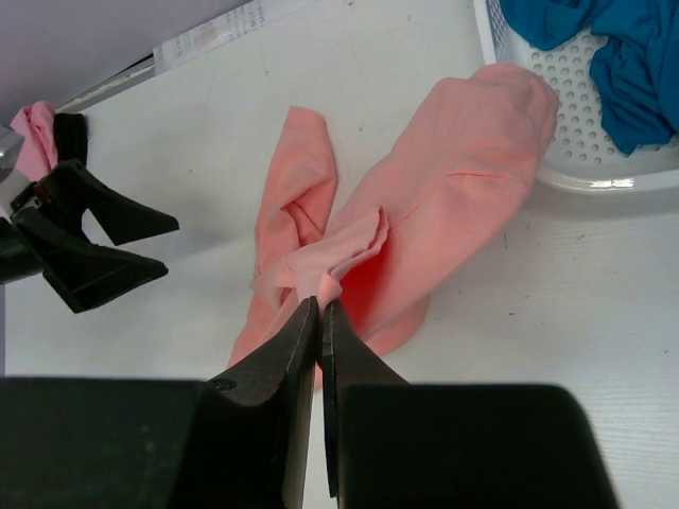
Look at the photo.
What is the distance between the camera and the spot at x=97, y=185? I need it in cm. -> around 43.0 centimeters
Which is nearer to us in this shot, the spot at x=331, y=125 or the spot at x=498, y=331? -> the spot at x=498, y=331
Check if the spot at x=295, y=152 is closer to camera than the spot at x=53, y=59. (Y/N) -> Y
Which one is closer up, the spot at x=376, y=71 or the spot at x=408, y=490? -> the spot at x=408, y=490
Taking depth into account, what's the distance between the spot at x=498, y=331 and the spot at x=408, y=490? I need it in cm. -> around 39.7 centimeters
